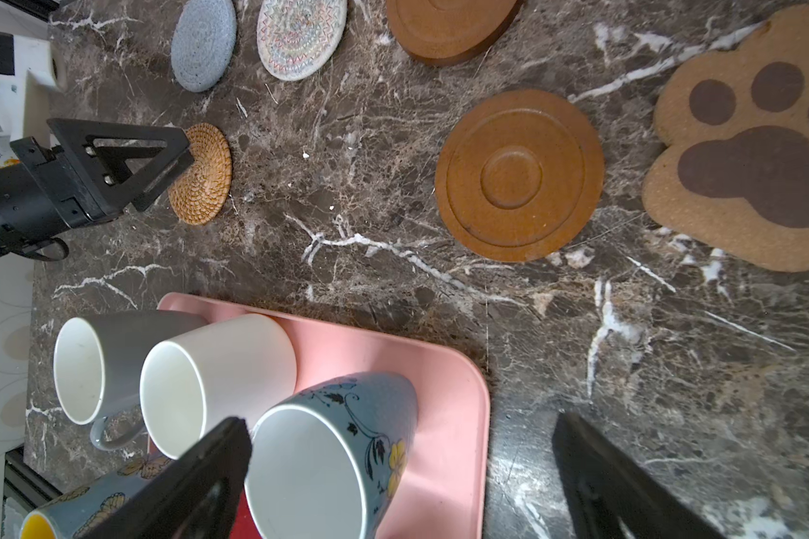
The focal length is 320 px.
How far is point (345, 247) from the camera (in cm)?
28.3
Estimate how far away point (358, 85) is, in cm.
28.1
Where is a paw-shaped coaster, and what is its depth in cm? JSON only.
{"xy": [755, 176], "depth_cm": 17.2}
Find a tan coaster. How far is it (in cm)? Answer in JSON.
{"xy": [199, 190], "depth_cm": 35.8}
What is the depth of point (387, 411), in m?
0.194
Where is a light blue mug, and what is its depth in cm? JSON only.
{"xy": [359, 430], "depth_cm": 16.4}
